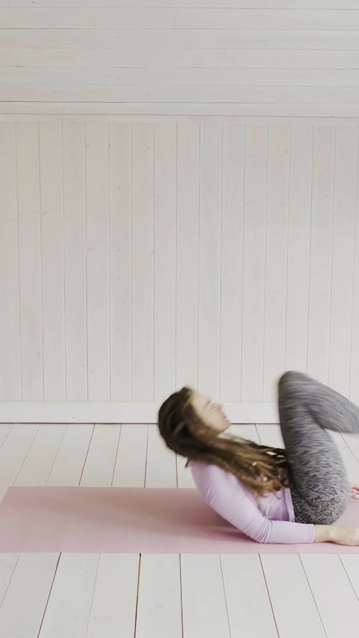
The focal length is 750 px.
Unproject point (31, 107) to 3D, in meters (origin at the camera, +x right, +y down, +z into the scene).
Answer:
(-0.75, -1.08, 3.83)

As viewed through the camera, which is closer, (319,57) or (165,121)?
(319,57)

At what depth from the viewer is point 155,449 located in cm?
373

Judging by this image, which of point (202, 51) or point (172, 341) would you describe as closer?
point (202, 51)

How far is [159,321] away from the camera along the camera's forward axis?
4125 mm

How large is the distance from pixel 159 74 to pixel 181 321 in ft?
4.51

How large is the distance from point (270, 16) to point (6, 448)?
233 centimetres

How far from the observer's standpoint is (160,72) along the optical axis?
3.27 m

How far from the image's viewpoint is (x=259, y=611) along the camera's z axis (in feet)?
7.17

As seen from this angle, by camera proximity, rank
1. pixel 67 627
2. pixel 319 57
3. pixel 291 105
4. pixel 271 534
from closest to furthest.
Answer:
1. pixel 67 627
2. pixel 271 534
3. pixel 319 57
4. pixel 291 105

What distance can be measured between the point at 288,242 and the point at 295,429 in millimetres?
1676

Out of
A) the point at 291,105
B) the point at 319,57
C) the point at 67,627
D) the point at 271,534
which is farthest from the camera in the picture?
the point at 291,105

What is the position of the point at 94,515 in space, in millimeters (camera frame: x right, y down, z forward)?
(-323, 746, 2846)

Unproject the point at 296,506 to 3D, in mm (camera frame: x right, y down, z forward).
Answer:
(408, 655, 2623)

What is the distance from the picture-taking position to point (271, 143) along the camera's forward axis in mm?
4000

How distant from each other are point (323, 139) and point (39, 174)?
153 cm

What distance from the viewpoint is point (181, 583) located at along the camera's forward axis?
7.70ft

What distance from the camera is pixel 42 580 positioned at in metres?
2.36

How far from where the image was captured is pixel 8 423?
4.16m

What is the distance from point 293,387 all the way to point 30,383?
1.94 metres

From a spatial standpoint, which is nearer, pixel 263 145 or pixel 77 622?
pixel 77 622

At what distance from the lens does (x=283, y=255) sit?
409cm

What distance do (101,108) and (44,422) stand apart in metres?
1.72
